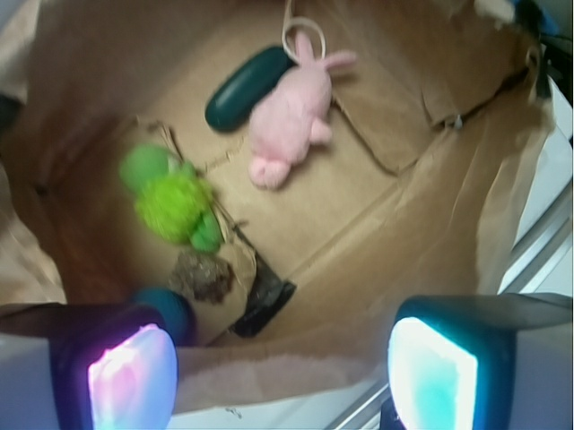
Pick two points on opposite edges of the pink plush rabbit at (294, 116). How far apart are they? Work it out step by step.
Physical size ≈ 8.8 cm
Edge pixels: (265, 187), (319, 58)
Size in pixels = sqrt((319 - 265)^2 + (187 - 58)^2) = 140 px
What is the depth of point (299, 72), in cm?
17.8
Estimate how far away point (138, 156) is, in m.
0.172
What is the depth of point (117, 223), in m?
0.202
